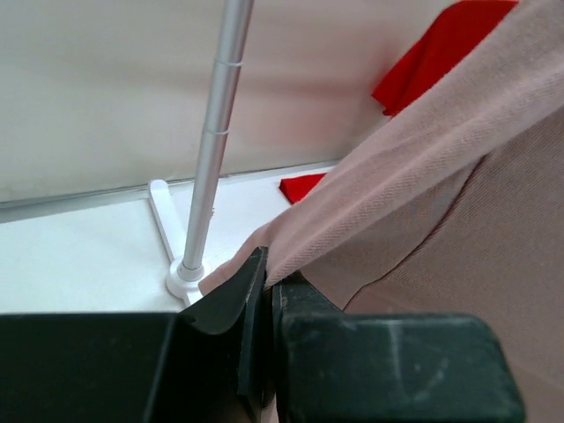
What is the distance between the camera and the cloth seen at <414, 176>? 0.11 m
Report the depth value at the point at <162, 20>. 0.43 m
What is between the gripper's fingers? A piece of pinkish-beige cloth is between the gripper's fingers.
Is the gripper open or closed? Closed, pinching the fabric
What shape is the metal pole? A long, thin cylinder
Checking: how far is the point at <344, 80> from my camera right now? 0.66 m
